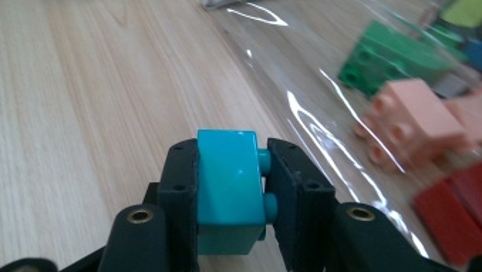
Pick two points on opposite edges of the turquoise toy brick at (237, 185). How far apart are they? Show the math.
True size ≈ 3.7 cm
Endpoints: (237, 131), (237, 254)
Size in the image = 254 - 131 = 123 px
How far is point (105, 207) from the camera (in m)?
0.129
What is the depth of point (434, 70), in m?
0.153
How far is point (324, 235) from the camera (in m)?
0.072
